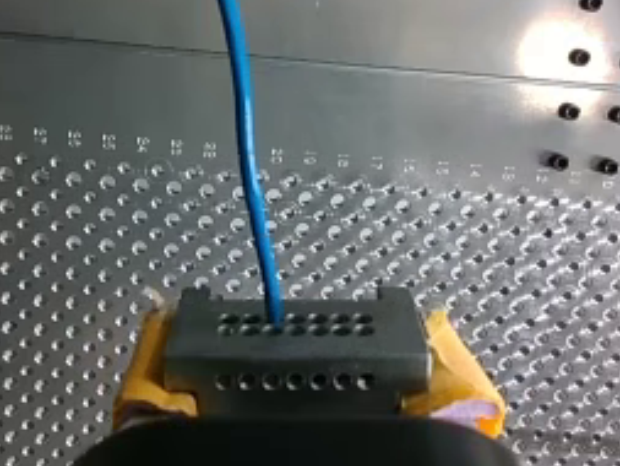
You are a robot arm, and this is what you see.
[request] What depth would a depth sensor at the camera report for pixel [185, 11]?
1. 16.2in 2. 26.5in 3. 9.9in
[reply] 1
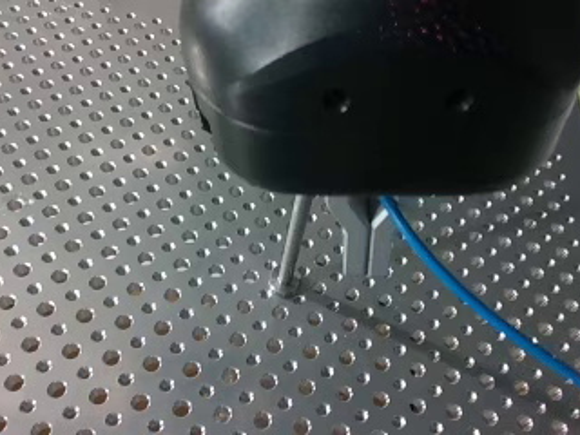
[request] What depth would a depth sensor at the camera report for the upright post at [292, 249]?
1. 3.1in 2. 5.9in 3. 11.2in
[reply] 3
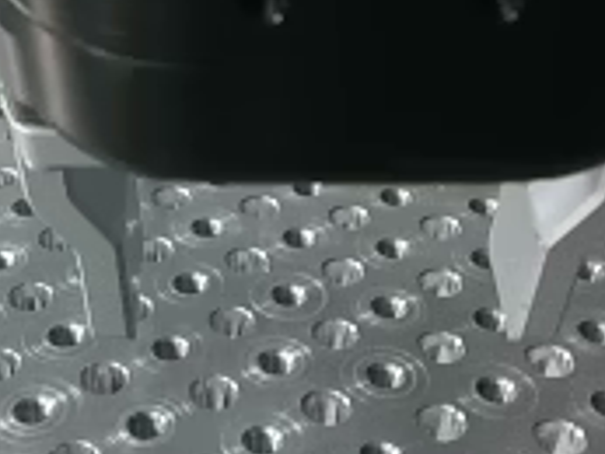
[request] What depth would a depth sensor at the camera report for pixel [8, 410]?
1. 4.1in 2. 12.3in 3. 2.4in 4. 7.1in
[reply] 4
